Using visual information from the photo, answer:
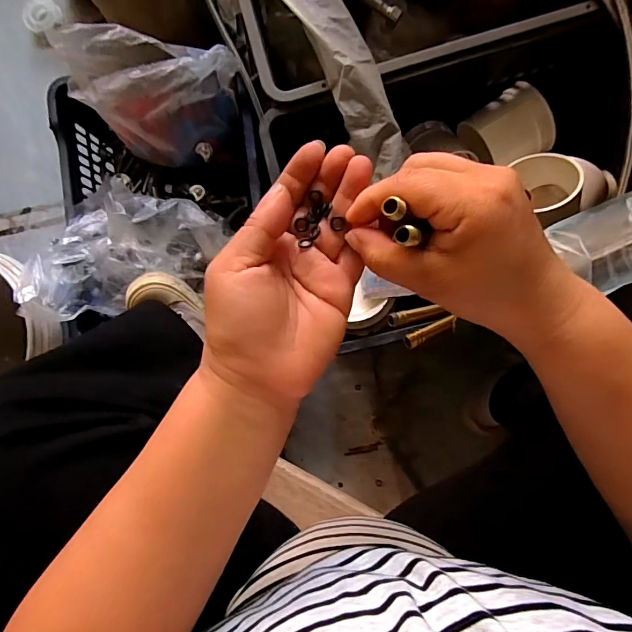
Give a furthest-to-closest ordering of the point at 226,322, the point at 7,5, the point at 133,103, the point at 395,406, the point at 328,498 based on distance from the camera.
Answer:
the point at 7,5, the point at 395,406, the point at 133,103, the point at 328,498, the point at 226,322

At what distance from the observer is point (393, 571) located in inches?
9.62

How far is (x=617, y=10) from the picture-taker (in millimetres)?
485

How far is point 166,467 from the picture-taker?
212 mm

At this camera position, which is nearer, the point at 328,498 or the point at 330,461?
the point at 328,498

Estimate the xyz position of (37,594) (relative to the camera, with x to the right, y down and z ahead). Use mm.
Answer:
(-147, 147, 217)

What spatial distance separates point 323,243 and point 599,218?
11.11 inches

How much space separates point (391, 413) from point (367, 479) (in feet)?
0.431

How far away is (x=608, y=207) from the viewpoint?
1.222ft

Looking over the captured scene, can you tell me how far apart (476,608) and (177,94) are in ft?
2.174

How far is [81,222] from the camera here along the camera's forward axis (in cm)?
63.2

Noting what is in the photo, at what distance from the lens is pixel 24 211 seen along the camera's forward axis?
2.856 feet

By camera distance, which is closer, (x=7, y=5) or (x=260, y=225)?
(x=260, y=225)

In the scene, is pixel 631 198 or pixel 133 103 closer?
pixel 631 198

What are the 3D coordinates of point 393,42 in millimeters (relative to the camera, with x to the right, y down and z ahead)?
(111, -391, 585)

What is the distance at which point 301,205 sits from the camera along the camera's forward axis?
0.242m

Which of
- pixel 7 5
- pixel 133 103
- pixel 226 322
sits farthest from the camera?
pixel 7 5

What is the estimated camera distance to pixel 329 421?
0.788 m

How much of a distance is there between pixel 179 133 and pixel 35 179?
41.5cm

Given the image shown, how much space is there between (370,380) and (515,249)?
61.6 centimetres

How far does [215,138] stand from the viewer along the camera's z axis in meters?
0.689

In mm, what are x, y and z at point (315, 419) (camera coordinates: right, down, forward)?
(-1, 200, 792)

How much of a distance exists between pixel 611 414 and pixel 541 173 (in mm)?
423
